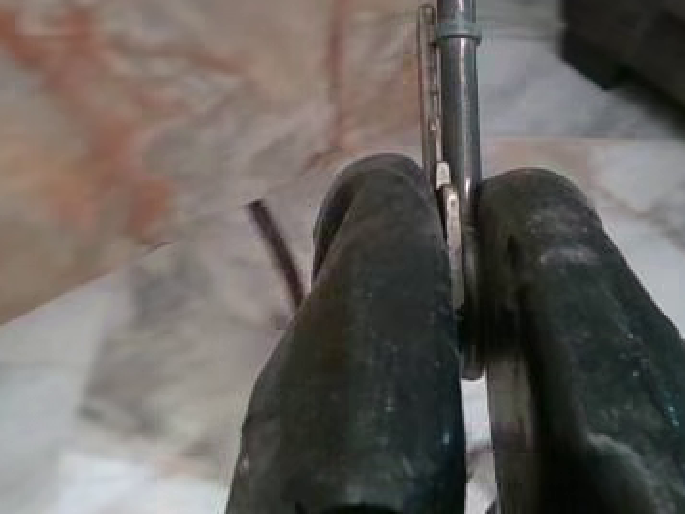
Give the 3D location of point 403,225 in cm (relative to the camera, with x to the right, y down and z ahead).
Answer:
(0.6, -0.3, 7.6)

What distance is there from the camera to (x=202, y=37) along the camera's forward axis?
0.598 metres

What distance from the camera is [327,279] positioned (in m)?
0.072

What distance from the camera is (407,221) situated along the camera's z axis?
3.05 inches

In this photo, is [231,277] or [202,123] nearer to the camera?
[202,123]

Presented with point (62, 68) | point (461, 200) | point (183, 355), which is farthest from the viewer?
point (183, 355)

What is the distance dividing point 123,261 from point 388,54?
315 mm

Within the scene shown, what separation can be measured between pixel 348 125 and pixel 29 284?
0.325 m

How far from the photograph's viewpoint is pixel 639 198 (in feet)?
3.544

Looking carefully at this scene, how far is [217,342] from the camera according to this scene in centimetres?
92.1

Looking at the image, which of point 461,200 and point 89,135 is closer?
point 461,200

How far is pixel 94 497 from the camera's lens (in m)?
0.825

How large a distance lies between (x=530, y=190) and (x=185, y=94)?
1.879 feet

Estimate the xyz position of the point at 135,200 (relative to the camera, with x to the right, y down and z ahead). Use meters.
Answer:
(-0.174, -0.049, 0.662)

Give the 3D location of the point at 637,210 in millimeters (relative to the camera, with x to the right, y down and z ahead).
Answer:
(415, -66, 1063)

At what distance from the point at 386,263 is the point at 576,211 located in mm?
23

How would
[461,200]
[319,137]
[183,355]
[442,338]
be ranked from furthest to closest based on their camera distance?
[183,355] > [319,137] > [461,200] > [442,338]

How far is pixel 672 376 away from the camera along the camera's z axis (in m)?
0.061

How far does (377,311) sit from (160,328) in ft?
2.934

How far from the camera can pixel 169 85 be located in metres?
0.608

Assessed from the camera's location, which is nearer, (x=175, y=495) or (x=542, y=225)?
(x=542, y=225)

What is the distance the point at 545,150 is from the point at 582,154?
5.5 centimetres

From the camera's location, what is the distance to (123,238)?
0.684 metres
